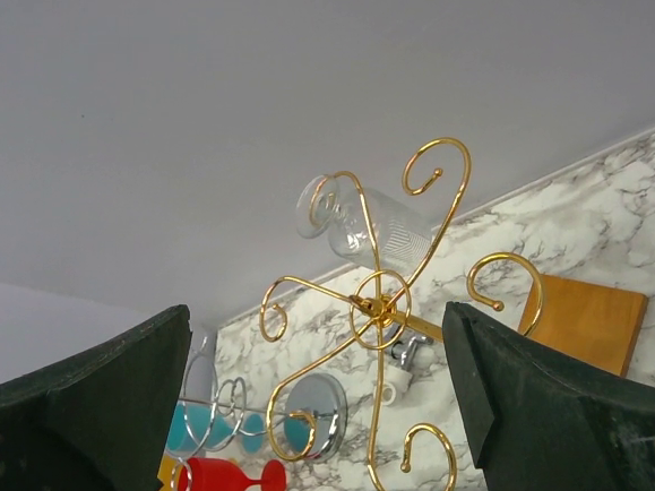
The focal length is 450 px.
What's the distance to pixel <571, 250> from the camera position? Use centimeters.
Estimated at 54cm.
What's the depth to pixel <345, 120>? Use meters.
Looks like 0.53m.
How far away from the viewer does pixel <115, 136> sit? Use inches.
About 22in from the camera.
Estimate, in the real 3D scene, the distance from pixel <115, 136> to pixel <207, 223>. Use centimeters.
That's roughly 22cm.
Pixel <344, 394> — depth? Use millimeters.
Depth: 742mm.
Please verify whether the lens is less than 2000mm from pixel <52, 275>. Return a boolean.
True
